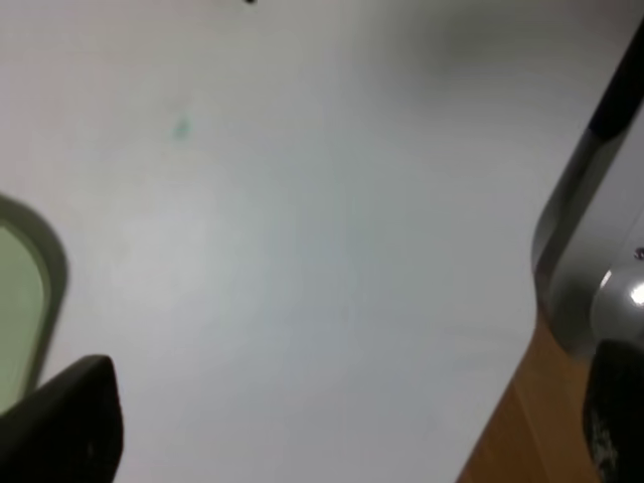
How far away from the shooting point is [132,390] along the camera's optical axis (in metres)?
0.315

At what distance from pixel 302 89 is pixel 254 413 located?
6.44 inches

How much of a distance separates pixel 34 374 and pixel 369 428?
0.173 meters

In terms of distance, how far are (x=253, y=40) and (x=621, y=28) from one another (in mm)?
149

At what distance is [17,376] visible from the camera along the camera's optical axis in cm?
31.5

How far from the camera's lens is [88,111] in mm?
273

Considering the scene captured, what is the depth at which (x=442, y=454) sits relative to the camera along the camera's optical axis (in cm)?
31.2

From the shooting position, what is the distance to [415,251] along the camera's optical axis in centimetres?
28.1

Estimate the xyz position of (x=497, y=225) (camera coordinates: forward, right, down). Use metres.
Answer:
(0.275, 0.079, -0.005)

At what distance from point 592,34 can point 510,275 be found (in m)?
0.106

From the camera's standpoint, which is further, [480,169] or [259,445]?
[259,445]

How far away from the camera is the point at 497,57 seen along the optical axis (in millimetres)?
253

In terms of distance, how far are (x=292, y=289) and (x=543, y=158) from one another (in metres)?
0.127

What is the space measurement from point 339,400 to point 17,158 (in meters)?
0.191

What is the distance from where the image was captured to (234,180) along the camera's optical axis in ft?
0.909

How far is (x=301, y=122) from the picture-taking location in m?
0.267

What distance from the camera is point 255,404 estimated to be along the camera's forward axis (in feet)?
1.023

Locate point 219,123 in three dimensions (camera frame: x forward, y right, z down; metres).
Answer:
(0.270, -0.044, -0.050)

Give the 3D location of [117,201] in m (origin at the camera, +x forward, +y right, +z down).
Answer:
(0.285, -0.094, -0.017)

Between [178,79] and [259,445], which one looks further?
[259,445]
